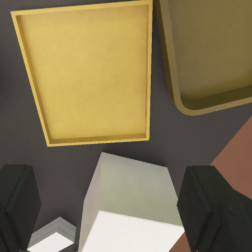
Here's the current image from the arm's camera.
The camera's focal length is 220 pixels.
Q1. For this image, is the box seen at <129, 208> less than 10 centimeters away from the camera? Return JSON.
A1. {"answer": false}

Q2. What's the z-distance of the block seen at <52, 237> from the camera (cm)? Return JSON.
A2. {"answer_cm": 27.3}

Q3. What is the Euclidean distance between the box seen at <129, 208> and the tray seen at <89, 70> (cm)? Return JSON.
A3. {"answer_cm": 12.2}

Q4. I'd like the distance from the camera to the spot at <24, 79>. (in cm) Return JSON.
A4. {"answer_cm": 18.7}

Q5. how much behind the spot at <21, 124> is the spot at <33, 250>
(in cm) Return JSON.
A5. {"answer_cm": 7.6}

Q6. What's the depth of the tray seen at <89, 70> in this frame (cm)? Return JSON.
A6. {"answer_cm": 18.5}

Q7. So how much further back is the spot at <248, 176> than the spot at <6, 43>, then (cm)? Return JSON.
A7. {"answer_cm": 133.7}

